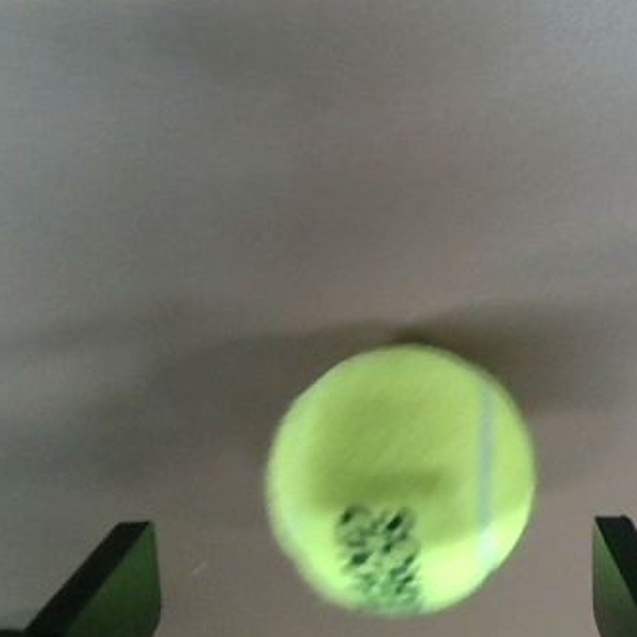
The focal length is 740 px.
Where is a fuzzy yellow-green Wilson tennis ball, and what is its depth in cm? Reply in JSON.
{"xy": [402, 461], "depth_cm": 17.4}
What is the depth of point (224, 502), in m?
0.238
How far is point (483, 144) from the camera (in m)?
0.195
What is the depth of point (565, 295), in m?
0.210
